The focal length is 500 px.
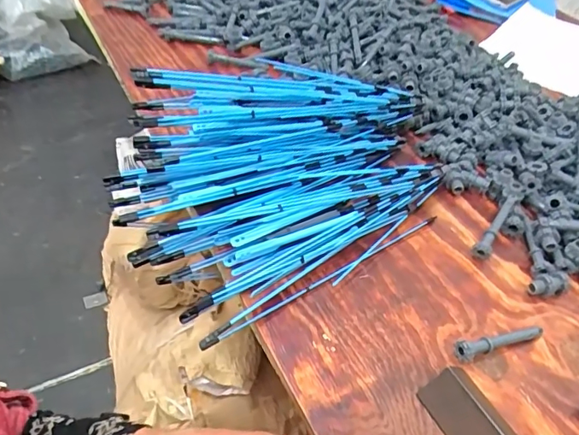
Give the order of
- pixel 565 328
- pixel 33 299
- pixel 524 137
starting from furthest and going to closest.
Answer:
pixel 33 299 > pixel 524 137 > pixel 565 328

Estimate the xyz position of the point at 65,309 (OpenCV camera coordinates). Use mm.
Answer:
(-665, 275, 1471)

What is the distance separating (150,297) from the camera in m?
0.966

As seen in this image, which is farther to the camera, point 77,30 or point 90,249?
point 77,30

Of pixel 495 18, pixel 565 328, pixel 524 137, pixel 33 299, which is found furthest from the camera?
pixel 33 299

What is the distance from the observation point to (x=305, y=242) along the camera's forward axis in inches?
20.86

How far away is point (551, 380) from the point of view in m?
0.452

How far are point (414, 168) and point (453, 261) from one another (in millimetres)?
123

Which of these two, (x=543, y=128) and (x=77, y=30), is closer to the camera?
(x=543, y=128)

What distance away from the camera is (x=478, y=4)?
110.8 cm

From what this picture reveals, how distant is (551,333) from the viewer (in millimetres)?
494

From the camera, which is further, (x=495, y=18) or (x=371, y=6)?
(x=495, y=18)

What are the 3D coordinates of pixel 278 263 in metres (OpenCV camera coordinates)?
(-0.011, 0.049, 0.522)

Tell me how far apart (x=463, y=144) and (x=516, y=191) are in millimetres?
114

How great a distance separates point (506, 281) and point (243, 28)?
65.1cm

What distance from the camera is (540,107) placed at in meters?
0.729

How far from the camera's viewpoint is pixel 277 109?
594 mm

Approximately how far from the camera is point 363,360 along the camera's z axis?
453mm

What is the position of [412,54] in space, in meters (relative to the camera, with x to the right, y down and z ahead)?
(0.193, -0.256, 0.803)

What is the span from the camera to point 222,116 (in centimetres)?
57.9

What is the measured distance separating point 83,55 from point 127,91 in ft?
6.525

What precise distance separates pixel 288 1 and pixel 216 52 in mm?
199

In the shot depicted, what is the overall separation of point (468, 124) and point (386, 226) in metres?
0.241
